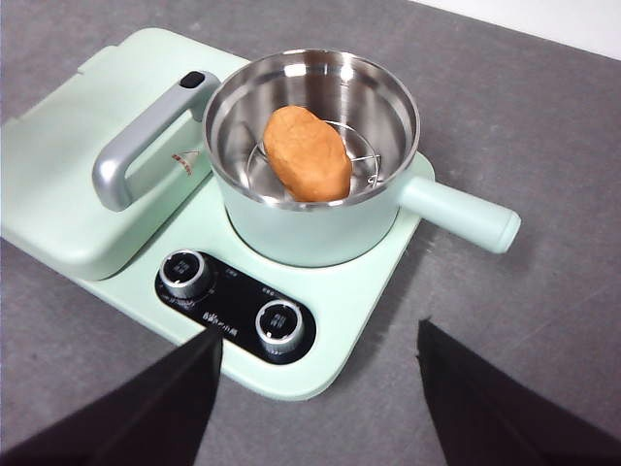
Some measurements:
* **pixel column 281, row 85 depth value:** 0.36 metres
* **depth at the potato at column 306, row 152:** 0.31 metres
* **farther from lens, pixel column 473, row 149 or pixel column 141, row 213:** pixel column 473, row 149
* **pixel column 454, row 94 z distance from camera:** 0.55 metres
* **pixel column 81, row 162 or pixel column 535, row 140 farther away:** pixel column 535, row 140
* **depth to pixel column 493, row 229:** 0.30 metres
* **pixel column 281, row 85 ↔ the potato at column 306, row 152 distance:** 0.08 metres
